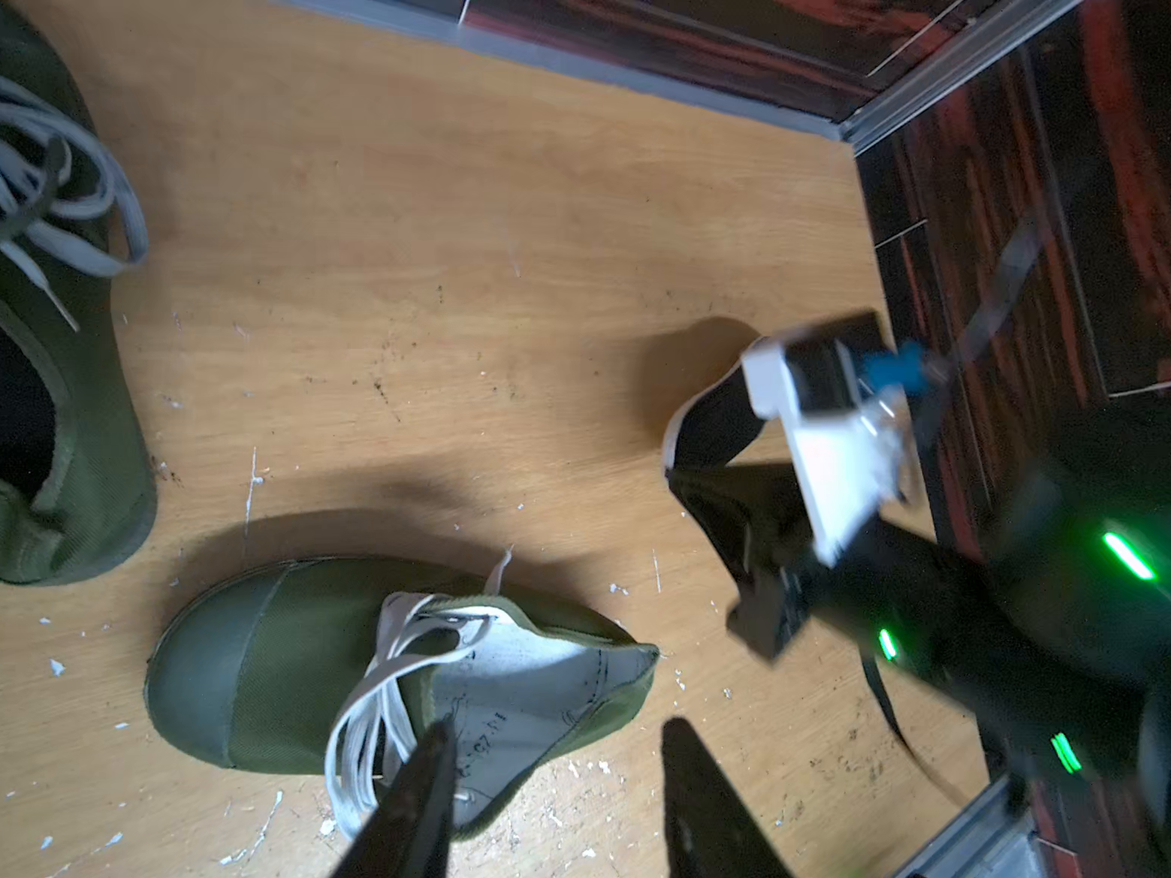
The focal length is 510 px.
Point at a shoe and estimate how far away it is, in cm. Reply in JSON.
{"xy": [269, 696], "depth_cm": 23.4}
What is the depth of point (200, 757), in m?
0.23
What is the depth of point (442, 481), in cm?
32.9
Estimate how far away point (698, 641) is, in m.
0.41
